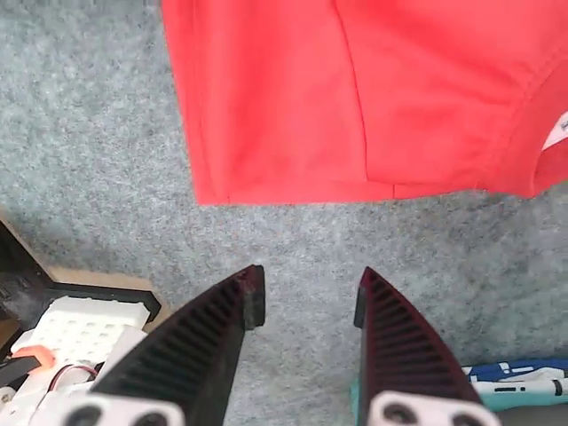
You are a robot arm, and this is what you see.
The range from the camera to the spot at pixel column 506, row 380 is 25 cm.
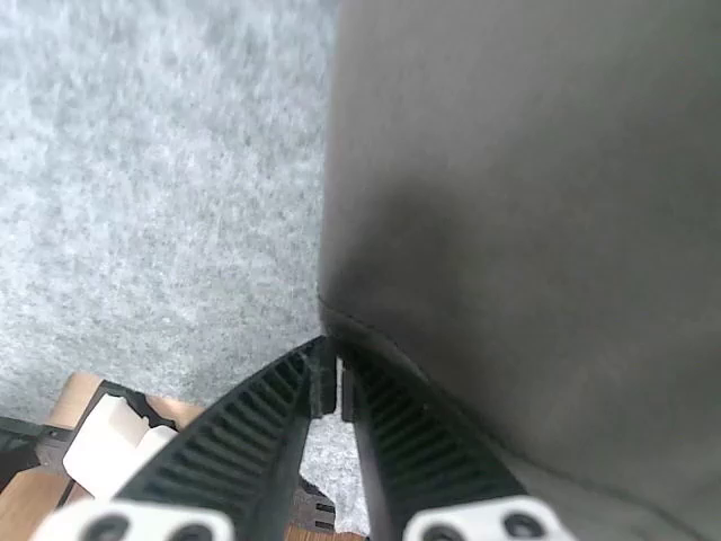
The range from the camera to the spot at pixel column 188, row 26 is 13 cm.
